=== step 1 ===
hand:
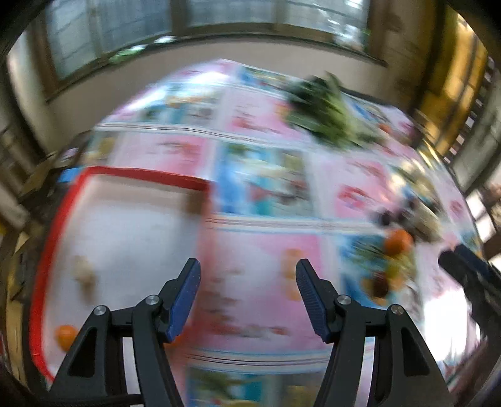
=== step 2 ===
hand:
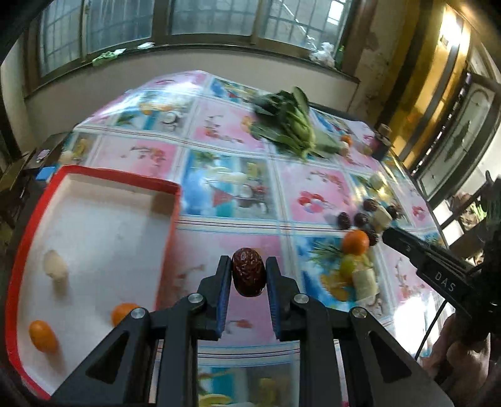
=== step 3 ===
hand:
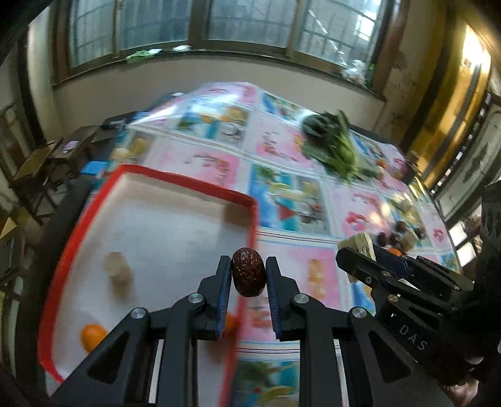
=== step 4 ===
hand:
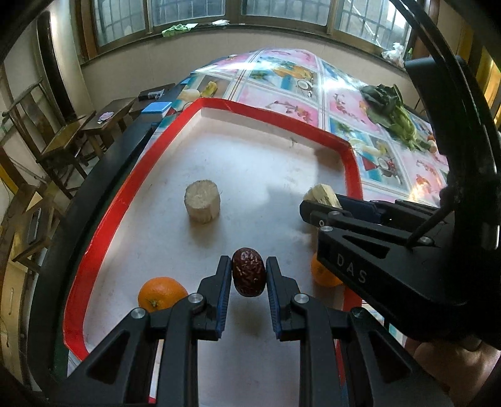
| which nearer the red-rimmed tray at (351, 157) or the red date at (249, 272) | red date |
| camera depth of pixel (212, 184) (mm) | 143 |
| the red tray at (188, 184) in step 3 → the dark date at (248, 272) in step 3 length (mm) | 155 |
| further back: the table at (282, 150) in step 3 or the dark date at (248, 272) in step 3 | table |
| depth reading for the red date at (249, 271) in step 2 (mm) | 103 |
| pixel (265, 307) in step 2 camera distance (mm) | 163 |
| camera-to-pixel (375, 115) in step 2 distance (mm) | 1049 |
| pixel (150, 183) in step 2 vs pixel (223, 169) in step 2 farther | pixel (223, 169) in step 2 |
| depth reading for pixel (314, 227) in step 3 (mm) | 249 |
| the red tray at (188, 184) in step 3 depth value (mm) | 225 |
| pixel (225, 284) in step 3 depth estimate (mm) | 90 |
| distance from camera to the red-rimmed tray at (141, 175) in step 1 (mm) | 193 |
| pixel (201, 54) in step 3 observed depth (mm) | 799 |
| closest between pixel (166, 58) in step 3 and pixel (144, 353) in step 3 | pixel (144, 353) in step 3 |
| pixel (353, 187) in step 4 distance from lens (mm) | 166 |
